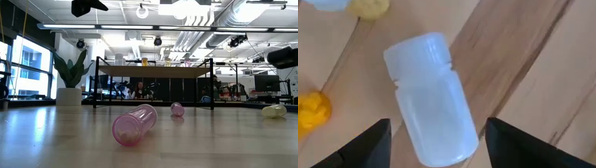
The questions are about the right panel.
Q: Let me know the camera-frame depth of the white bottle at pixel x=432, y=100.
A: 10.4 centimetres
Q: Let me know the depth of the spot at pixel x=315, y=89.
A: 14.5 centimetres
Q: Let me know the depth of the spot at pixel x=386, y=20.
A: 14.0 centimetres
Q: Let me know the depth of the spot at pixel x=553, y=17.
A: 14.2 centimetres
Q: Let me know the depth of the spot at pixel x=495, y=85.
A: 14.6 centimetres
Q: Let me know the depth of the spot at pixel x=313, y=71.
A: 14.3 centimetres
